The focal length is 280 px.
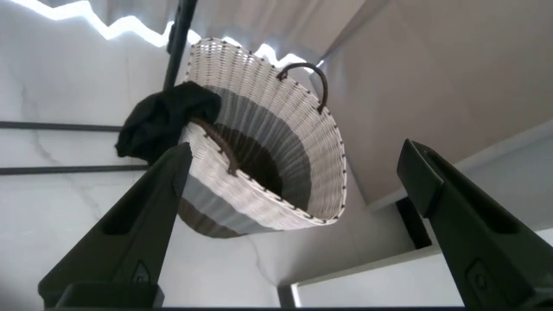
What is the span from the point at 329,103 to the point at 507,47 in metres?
0.73

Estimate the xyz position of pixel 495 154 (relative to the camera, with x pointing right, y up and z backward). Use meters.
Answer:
(0.743, -0.001, -0.929)

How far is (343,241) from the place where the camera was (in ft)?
3.70

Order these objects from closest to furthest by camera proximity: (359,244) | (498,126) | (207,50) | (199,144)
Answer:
(199,144), (207,50), (498,126), (359,244)

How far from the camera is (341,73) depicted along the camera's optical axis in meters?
1.40

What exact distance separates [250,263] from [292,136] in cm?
44.0

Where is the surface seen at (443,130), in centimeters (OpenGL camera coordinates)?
(63.5, 8.7, -104.3)

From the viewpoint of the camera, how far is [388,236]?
1.26 metres

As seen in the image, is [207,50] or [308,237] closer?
[207,50]

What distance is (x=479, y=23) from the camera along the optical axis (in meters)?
0.96

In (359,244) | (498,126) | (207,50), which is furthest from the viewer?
(359,244)

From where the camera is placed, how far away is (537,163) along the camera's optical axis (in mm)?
860

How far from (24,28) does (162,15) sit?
0.42 meters

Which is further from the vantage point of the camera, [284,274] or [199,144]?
[284,274]

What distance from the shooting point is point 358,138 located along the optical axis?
131.7 cm

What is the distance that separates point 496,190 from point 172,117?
1.06m

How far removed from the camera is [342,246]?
3.662ft

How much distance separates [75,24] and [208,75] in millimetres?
572

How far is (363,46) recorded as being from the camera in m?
1.31

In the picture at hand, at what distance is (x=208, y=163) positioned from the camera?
0.56 m

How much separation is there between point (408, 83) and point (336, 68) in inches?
15.25

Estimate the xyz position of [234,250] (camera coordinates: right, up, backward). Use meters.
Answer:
(-0.131, -0.310, -0.899)

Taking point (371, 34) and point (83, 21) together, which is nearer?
point (83, 21)
